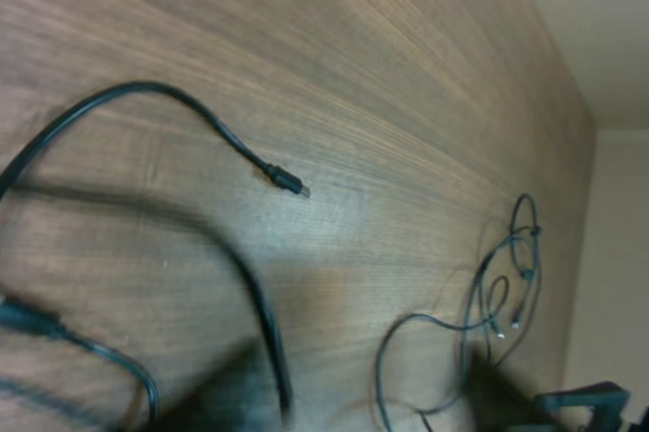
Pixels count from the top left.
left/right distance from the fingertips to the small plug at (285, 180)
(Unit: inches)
Looks like 1.7 inches left.
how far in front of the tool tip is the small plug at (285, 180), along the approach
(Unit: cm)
The small plug at (285, 180) is 12.4 centimeters ahead.
